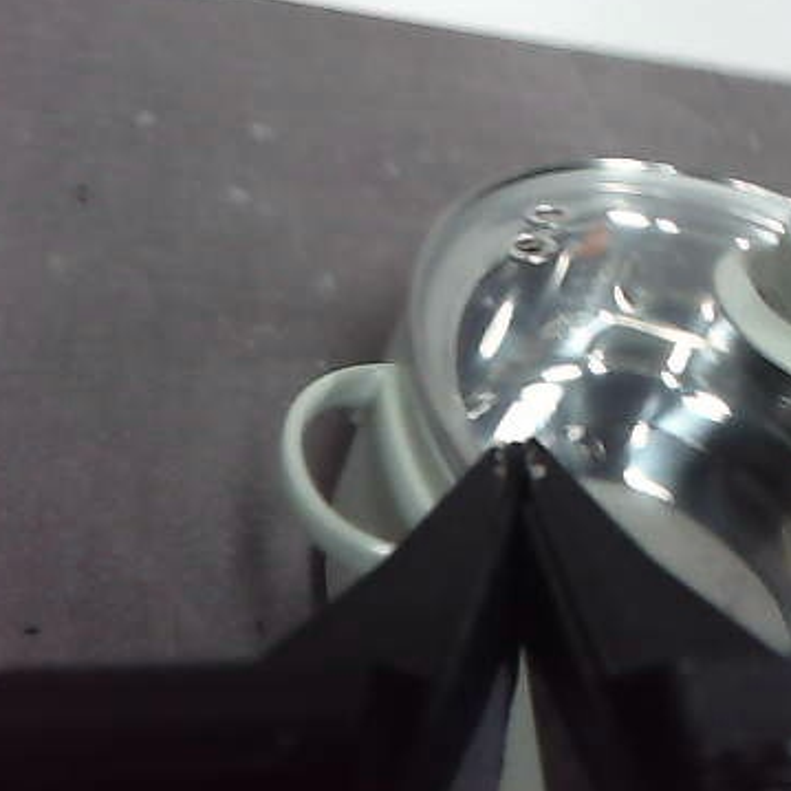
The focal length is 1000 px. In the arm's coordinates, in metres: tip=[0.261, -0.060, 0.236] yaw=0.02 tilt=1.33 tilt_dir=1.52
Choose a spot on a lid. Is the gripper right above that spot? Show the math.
Lid: at (677, 380)
Where the gripper would land: below the picture
Gap right in the picture: about 0.102 m
Gap up in the picture: about 0.199 m
Picture right, in the arm's axes = (cos(yaw), sin(yaw)) = (cos(0.02), sin(0.02)) = (1.000, 0.020)
Picture up, in the arm's axes = (-sin(yaw), cos(yaw)) = (-0.020, 1.000)
Move = gap right * picture right + gap up * picture up = 0.102 * (1.000, 0.020) + 0.199 * (-0.020, 1.000) = (0.098, 0.201) m
Goal = tip + move = (0.261, -0.060) + (0.098, 0.201) = (0.359, 0.141) m
Length of the move = sqrt(0.098^2 + 0.201^2) = 0.224 m
Lined up (within 0.02 m)? 0.224 >= 0.02, so no
